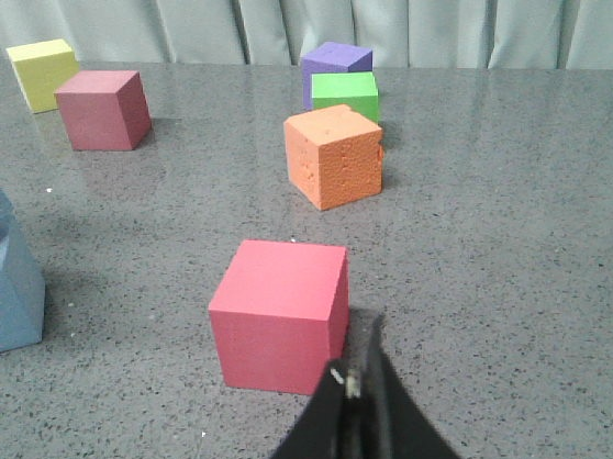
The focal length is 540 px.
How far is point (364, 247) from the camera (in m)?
0.407
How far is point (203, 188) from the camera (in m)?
0.481
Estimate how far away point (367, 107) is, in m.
0.497
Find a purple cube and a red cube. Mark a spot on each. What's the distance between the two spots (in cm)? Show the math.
Purple cube: pixel (335, 57), depth ≈ 57.9 cm
Red cube: pixel (279, 304), depth ≈ 27.1 cm
Difference in the image plane ≈ 23.4 cm
Depth difference = 57.9 - 27.1 = 30.8 cm
Straight-line distance = √(difference in the image plane² + depth difference²) = √(23.4² + 30.8²) = 38.7 cm
